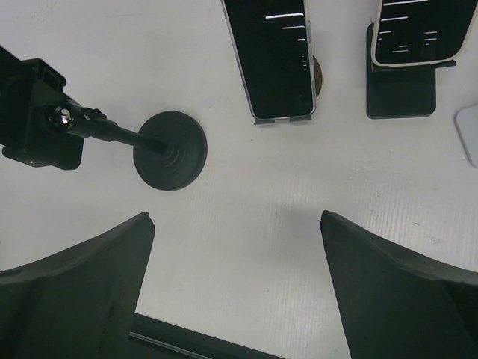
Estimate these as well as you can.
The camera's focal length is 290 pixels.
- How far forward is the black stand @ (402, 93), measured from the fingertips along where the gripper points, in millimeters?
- 205 millimeters
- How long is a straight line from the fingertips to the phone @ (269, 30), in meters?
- 0.204 meters
